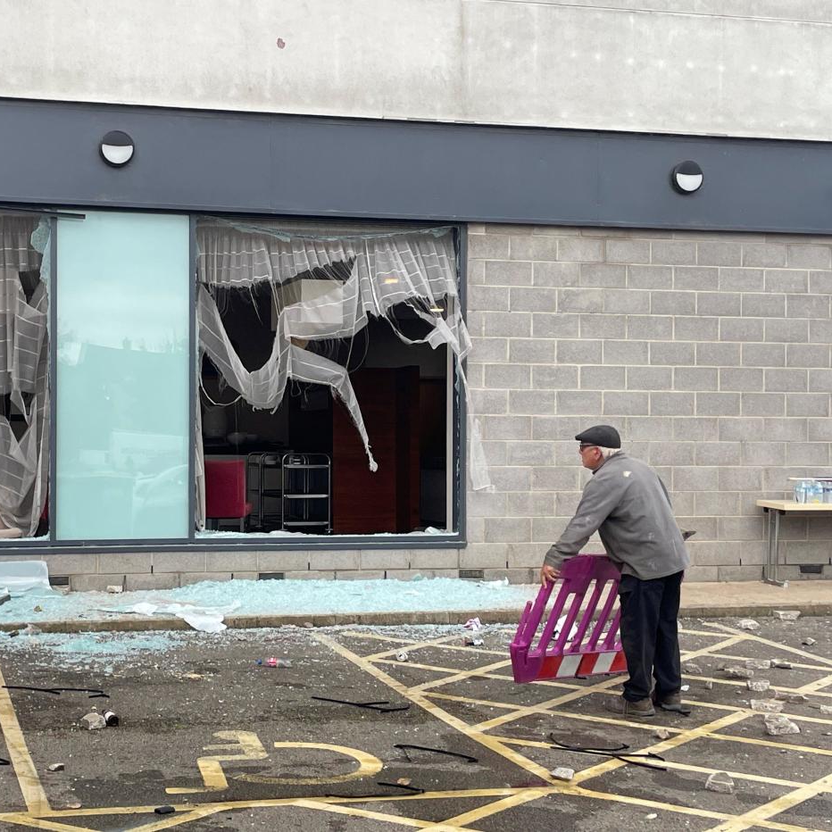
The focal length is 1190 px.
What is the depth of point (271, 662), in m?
8.48
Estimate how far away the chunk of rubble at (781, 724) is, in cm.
678.5
